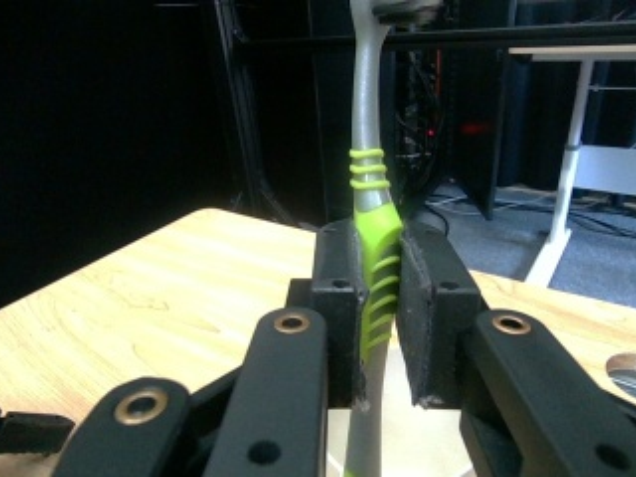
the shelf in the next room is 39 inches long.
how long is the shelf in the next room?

it's 39 inches long.

Estimate the distance between the camera and the toothbrush at (370, 247). (in m) Just the number.

0.097

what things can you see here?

toothbrush, black gripper, wooden table, white table leg, cables, carpet

Is the distance from the camera to pixel (595, 394) greater than the distance to pixel (146, 370)? True or false?

False

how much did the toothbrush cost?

can't tell from the photo

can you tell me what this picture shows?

a black gripper is holding a grey and lime green toothbrush upright above a light wooden table.

